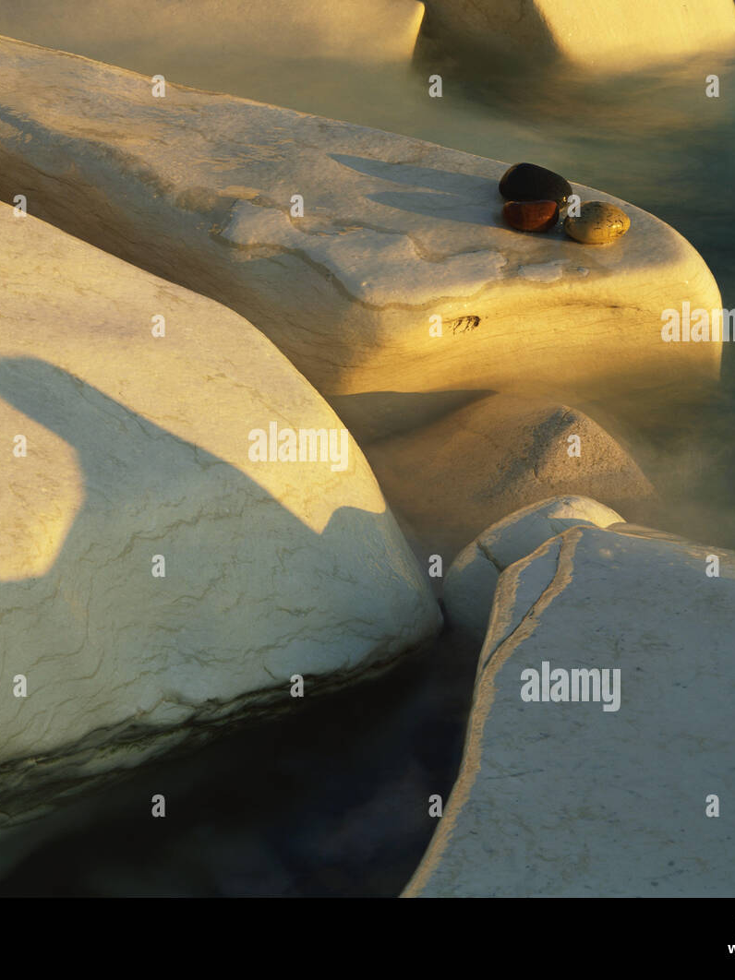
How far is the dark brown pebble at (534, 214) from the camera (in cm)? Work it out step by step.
Endpoints: (501, 216), (559, 216)
True size ~ 17.2 cm
Size in the image = 559 - 501 = 58 px
Focal length ~ 1150 px
Depth = focal length * true size / size in the image = 1150 * 17.2 / 58 = 341.0 cm
